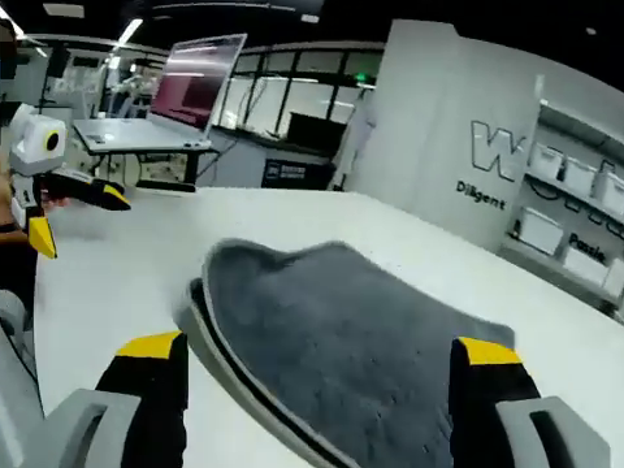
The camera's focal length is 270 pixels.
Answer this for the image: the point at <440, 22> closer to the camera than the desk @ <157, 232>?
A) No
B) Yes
A) No
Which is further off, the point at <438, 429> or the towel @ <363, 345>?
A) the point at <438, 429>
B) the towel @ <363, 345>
B) the towel @ <363, 345>
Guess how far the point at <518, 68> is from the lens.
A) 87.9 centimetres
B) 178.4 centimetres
B) 178.4 centimetres
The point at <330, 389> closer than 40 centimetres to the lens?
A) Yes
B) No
A) Yes
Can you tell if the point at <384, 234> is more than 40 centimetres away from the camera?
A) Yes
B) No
A) Yes
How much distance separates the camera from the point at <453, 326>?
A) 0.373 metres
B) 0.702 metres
A) 0.373 metres
